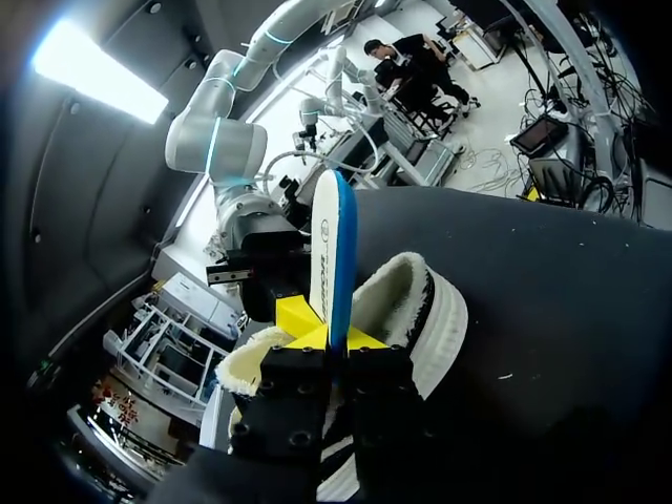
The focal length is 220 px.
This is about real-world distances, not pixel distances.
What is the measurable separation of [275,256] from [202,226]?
502.6 cm

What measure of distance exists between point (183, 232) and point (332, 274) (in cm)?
536.1

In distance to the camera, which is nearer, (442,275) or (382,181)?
(442,275)

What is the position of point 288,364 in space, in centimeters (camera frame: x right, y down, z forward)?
(-1.9, 4.5, 7.5)

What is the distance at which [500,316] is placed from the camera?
0.11m

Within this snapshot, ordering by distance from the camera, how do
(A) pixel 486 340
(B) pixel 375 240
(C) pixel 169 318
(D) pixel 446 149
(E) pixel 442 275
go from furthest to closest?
1. (C) pixel 169 318
2. (D) pixel 446 149
3. (B) pixel 375 240
4. (E) pixel 442 275
5. (A) pixel 486 340

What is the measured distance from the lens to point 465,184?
1.35 metres

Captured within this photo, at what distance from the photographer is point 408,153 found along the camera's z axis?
5.219 ft

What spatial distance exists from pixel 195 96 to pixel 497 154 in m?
1.70

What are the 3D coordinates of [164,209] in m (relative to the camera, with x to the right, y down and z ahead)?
(-3.601, -0.773, 3.524)

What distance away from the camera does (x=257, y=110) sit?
388.9 centimetres

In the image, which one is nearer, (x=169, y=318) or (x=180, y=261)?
(x=169, y=318)

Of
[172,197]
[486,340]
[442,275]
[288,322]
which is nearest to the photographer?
[486,340]

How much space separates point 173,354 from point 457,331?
3507 millimetres

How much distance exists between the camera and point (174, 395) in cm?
184.0

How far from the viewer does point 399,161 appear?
134.7 centimetres

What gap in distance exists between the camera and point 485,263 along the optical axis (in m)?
0.14

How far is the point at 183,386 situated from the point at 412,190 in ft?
10.69

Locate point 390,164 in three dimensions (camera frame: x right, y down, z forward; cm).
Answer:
(48.7, -77.3, 194.4)

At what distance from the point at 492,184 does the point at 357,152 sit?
877mm

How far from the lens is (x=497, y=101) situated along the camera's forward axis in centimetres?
144.6

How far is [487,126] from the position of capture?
141.6 cm

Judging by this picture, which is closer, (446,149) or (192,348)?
(446,149)
